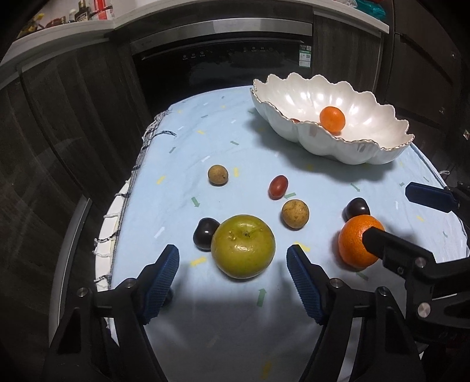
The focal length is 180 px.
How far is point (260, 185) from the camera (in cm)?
20.1
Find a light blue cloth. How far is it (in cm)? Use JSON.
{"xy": [214, 333], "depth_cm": 11.1}
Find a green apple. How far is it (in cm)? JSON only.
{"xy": [243, 243], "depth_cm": 11.6}
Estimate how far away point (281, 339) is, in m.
0.103
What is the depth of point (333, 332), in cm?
4.3
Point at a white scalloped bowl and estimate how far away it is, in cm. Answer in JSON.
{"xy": [273, 98], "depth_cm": 28.9}
